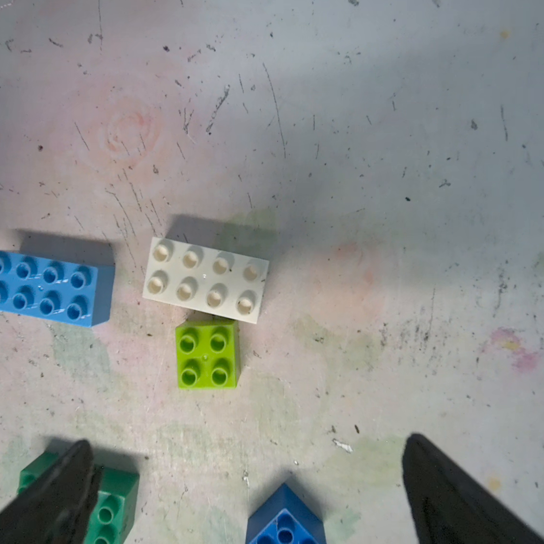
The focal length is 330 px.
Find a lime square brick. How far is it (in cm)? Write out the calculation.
Location: (206, 340)
Endpoints: (177, 355), (238, 352)
Apparent size = √((238 - 177)² + (355 - 352)²) = 61 px
Physical size ≈ 3.3 cm
Depth = focal length · physical size / apparent size = 330 · 3.3 / 61 = 17.9 cm
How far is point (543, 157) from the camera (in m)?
0.172
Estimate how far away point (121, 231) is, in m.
0.200
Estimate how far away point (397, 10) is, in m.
0.179
